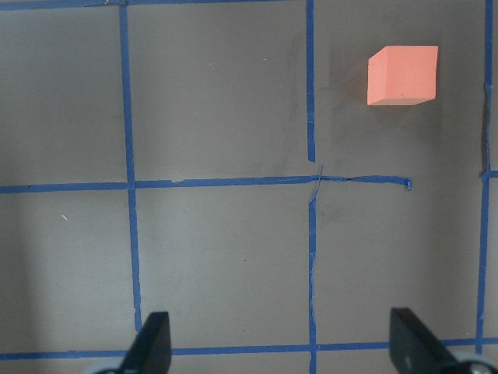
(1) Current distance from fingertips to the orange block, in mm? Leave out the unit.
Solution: 359
